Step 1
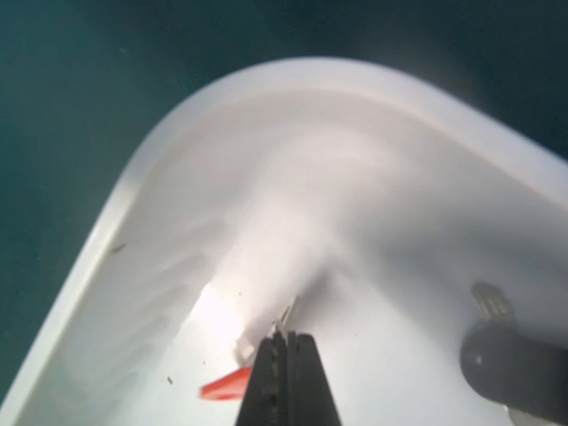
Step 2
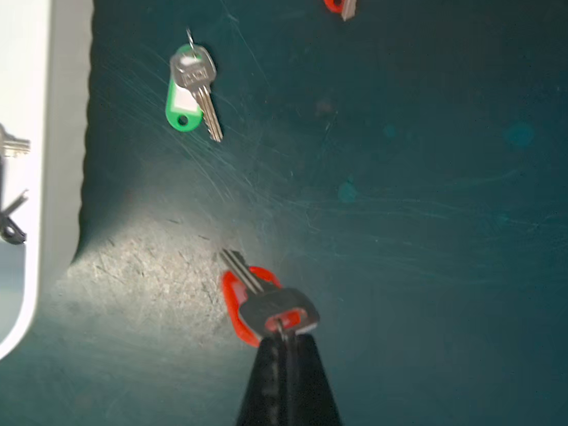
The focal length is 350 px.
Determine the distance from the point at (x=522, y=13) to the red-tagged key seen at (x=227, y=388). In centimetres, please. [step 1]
16.5 cm

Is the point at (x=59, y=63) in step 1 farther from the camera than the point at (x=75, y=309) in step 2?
no

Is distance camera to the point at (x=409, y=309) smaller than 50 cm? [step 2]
yes

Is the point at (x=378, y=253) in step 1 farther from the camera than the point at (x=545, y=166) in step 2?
no

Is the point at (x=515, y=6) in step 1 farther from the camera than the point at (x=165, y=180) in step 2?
no

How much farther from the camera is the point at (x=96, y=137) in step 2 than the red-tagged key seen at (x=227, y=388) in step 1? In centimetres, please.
5.7 cm

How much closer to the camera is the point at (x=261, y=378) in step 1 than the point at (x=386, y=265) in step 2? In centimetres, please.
16.4 cm

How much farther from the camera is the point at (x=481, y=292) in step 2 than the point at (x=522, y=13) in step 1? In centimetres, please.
15.0 cm

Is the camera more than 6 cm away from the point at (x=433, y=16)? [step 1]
yes

